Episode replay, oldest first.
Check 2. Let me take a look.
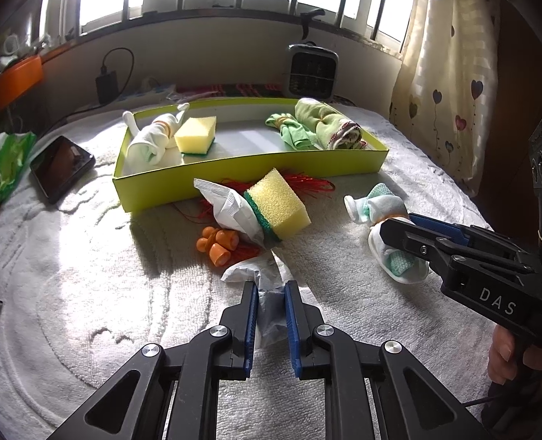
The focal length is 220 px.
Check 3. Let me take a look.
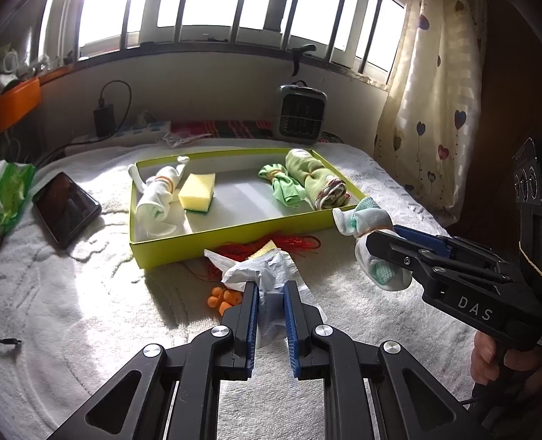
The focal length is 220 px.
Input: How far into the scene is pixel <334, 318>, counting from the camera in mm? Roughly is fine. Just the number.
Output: 180
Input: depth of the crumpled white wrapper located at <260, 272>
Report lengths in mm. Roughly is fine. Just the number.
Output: 112
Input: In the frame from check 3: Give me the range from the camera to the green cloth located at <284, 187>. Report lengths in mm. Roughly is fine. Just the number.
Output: 278
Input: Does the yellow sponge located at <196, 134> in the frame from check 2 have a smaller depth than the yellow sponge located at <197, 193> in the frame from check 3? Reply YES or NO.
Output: YES
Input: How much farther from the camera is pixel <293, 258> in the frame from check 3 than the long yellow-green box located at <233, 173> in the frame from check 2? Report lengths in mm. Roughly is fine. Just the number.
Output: 55
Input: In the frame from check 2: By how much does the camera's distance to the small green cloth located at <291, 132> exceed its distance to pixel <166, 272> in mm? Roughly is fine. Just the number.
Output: 113
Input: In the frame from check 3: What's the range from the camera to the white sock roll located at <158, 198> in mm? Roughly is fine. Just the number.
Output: 198
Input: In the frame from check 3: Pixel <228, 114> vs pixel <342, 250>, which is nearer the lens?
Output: pixel <342, 250>
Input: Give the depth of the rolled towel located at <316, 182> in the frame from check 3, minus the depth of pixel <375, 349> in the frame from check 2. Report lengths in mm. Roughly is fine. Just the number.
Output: 206
